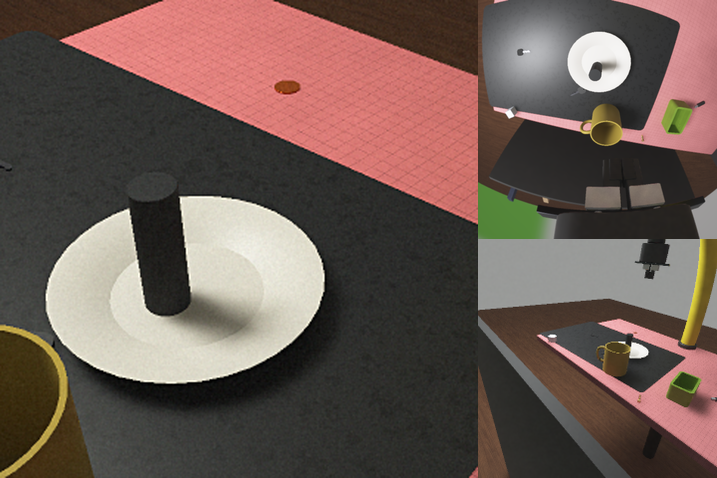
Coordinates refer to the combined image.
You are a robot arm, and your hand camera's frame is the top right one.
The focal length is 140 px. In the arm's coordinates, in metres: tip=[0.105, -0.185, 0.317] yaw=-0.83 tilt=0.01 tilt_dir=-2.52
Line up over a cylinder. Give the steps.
Cylinder: at (595, 71)
Going straight down, the gripper lands at: (609, 70)
Offset right in the image ≈ -0.033 m
Offset up in the image ≈ 0.018 m
Image right, in the arm's axes = (cos(yaw), sin(yaw)) = (cos(-0.83), sin(-0.83)) = (0.675, -0.738)
Image up, in the arm's axes = (-sin(yaw), cos(yaw)) = (0.738, 0.675)
Move = offset right * image right + offset up * image up = -0.033 * (0.675, -0.738) + 0.018 * (0.738, 0.675) = (-0.009, 0.037) m
Goal = tip + move = (0.105, -0.185) + (-0.009, 0.037) = (0.096, -0.148) m
Distance to move = sqrt((-0.009)^2 + 0.037^2) = 0.038 m
Lined up to begin with (within 0.02 m)? 0.038 >= 0.02, so no
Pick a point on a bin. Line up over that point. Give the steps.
Bin: at (678, 117)
Going straight down, the gripper lands at: (609, 70)
Offset right in the image ≈ 0.251 m
Offset up in the image ≈ -0.162 m
Image right, in the arm's axes = (cos(yaw), sin(yaw)) = (cos(-0.83), sin(-0.83)) = (0.675, -0.738)
Image up, in the arm's axes = (-sin(yaw), cos(yaw)) = (0.738, 0.675)
Move = offset right * image right + offset up * image up = 0.251 * (0.675, -0.738) + (-0.162) * (0.738, 0.675) = (0.050, -0.295) m
Goal = tip + move = (0.105, -0.185) + (0.050, -0.295) = (0.155, -0.480) m
Distance to move = sqrt(0.050^2 + (-0.295)^2) = 0.299 m
Lined up to begin with (within 0.02 m)? 0.299 >= 0.02, so no
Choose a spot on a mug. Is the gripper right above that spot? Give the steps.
Mug: at (604, 129)
Going straight down, the gripper lands at: (609, 70)
Offset right in the image ≈ -0.018 m
Offset up in the image ≈ -0.195 m
Image right, in the arm's axes = (cos(yaw), sin(yaw)) = (cos(-0.83), sin(-0.83)) = (0.675, -0.738)
Image up, in the arm's axes = (-sin(yaw), cos(yaw)) = (0.738, 0.675)
Move = offset right * image right + offset up * image up = -0.018 * (0.675, -0.738) + (-0.195) * (0.738, 0.675) = (-0.156, -0.118) m
Goal = tip + move = (0.105, -0.185) + (-0.156, -0.118) = (-0.051, -0.303) m
Distance to move = sqrt((-0.156)^2 + (-0.118)^2) = 0.196 m
Lined up (within 0.02 m)? 0.196 >= 0.02, so no
